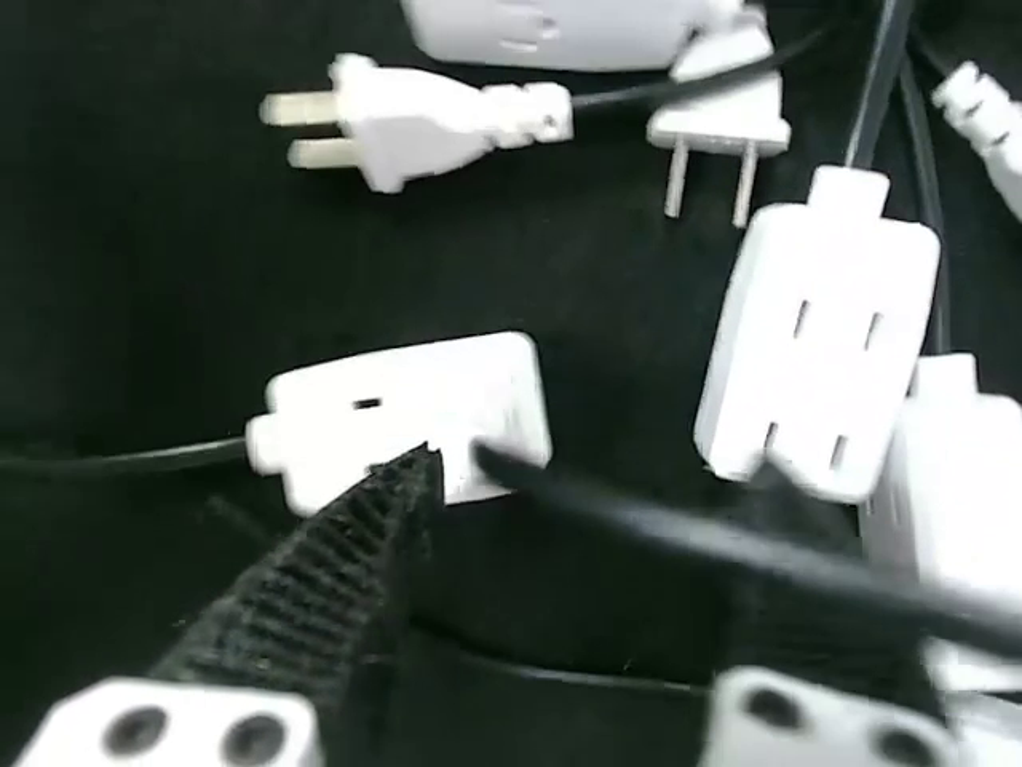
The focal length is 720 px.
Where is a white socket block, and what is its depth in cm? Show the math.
Location: (400, 409)
Opposite edges: (248, 450), (545, 408)
Apparent span = √((545 − 248)² + (450 − 408)²) = 300 px
Actual span ≈ 5.8 cm
Depth = focal length × actual span ÷ apparent span = 720 × 5.8 ÷ 300 = 13.9 cm
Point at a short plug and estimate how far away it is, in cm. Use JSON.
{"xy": [722, 125], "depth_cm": 13.1}
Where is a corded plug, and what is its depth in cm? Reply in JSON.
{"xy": [423, 125], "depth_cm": 12.6}
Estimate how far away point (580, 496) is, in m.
0.115
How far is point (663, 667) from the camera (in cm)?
14.8
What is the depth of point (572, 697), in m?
0.150
